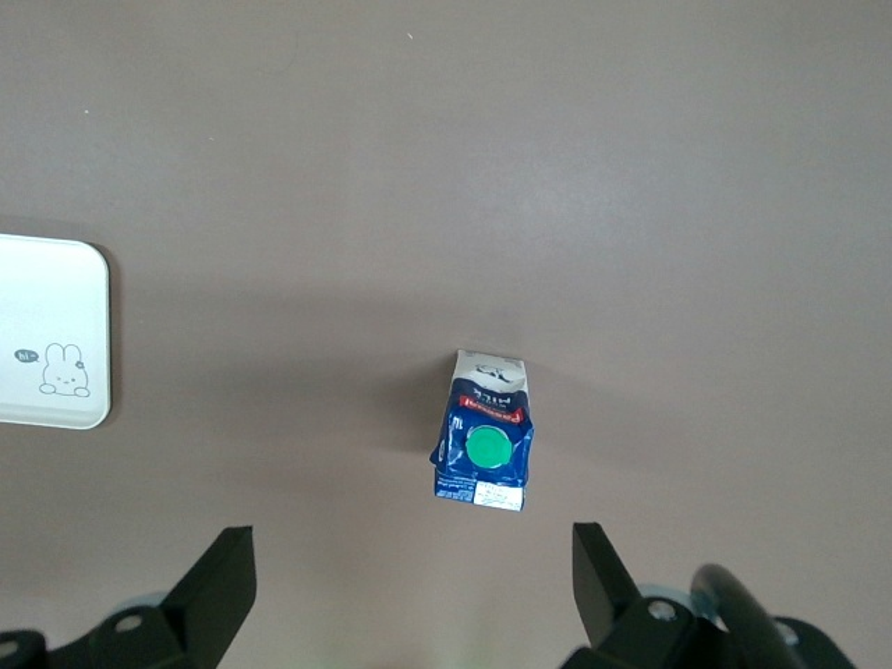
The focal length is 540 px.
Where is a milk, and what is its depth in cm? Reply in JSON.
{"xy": [484, 446], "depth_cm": 41.6}
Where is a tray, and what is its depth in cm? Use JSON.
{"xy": [49, 336], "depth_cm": 62.0}
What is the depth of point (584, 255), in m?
0.586
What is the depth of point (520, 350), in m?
0.608
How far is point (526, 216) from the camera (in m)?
0.582
